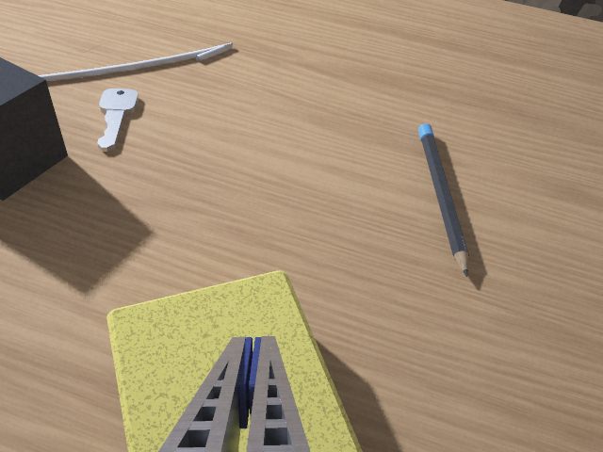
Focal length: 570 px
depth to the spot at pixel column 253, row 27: 15 inches
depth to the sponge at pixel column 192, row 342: 7 inches
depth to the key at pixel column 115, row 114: 12 inches
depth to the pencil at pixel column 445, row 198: 11 inches
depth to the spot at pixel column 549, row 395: 8 inches
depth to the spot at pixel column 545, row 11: 17 inches
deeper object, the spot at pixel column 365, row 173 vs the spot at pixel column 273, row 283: The spot at pixel column 365, row 173
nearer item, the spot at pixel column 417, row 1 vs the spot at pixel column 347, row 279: The spot at pixel column 347, row 279
